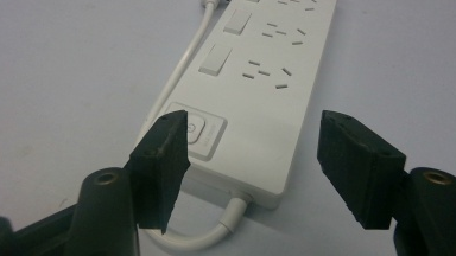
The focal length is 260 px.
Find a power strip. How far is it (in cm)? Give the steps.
Pixel: (244, 89)
Opposite edges: (190, 63), (309, 95)
Apparent size = sqrt((309 - 190)**2 + (95 - 63)**2) = 123 px
True size ~ 8.3 cm
Distance from the camera = focal length * true size / apparent size = 260 * 8.3 / 123 = 17.5 cm
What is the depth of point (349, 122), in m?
0.087
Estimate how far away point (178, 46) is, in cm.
22.4
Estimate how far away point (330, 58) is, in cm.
21.7
